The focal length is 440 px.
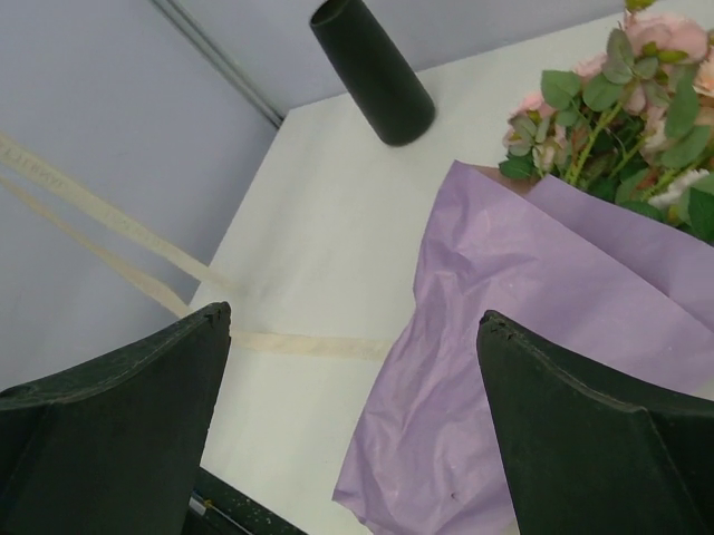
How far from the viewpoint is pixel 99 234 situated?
0.743 metres

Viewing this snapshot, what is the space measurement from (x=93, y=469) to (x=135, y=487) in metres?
0.017

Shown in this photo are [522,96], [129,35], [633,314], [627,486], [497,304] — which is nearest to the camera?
[627,486]

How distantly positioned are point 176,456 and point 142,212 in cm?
78.5

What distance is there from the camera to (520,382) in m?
0.110

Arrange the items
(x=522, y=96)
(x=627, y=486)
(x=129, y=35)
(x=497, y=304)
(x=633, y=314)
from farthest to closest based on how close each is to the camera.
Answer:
(x=129, y=35), (x=522, y=96), (x=497, y=304), (x=633, y=314), (x=627, y=486)

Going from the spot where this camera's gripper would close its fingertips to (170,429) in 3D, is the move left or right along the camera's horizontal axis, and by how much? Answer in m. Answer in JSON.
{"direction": "left", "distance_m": 0.043}

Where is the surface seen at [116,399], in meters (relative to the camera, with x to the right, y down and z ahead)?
(-0.045, 0.025, 0.081)

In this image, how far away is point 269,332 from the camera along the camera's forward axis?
632mm

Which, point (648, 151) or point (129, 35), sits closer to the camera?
point (648, 151)

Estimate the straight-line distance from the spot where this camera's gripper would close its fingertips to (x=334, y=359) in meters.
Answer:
0.394

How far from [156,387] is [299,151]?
2.588 ft

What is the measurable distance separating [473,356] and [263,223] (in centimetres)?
52.0

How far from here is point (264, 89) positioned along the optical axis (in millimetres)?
946

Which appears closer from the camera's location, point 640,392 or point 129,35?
point 640,392

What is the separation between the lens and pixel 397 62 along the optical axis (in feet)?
1.934

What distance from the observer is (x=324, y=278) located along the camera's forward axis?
620 millimetres

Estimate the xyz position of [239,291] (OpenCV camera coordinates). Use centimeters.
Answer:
(-19.9, 4.1, 72.7)

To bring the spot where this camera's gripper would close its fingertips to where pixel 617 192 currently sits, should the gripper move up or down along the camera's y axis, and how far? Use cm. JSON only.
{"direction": "up", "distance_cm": 8.8}

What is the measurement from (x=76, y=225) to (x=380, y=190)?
0.506 m

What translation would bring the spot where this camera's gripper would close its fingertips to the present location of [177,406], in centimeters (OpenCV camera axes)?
(-4.2, 1.7, -4.1)

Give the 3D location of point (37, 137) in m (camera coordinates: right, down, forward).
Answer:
(-0.497, -0.200, 0.669)

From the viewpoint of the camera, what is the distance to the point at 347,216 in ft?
2.163

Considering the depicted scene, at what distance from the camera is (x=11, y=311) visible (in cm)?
65.7

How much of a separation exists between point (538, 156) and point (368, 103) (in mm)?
265

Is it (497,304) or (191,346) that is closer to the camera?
(191,346)

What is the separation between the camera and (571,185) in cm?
40.7
